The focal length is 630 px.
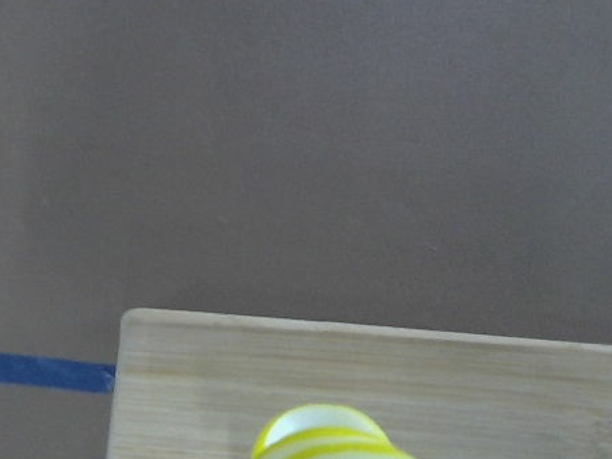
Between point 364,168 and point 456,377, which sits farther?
point 364,168

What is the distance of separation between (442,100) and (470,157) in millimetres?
23

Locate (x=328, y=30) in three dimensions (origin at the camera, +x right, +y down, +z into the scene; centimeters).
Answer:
(0.8, -7.5, 23.4)

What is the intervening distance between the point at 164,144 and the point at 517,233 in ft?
0.432

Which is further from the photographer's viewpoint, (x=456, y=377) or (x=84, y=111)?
(x=84, y=111)

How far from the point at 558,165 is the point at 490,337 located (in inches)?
2.73

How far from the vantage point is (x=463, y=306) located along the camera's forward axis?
0.223m

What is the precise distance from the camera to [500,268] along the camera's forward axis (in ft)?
0.738

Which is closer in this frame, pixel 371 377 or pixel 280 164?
pixel 371 377

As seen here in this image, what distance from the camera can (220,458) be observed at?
0.197 m

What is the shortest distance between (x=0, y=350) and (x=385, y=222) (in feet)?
0.477

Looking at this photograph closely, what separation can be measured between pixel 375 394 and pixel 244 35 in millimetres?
137

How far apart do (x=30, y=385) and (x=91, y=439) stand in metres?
0.029

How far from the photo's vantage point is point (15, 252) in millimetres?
225

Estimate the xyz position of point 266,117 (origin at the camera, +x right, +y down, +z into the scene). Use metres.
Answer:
(-0.015, -0.042, 0.231)

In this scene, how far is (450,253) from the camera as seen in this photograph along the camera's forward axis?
0.740 feet

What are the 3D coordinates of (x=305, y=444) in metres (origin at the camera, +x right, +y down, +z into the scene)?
(0.000, 0.047, 0.139)

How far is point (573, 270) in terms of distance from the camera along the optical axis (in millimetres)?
225

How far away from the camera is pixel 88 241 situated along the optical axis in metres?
0.226

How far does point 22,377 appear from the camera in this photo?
0.723ft

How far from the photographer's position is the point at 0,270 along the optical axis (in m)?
0.225
